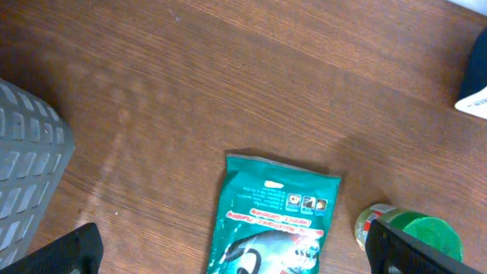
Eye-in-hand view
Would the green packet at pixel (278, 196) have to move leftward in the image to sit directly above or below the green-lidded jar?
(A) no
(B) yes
A
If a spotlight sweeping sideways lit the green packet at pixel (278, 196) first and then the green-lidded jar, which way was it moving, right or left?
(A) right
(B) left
A
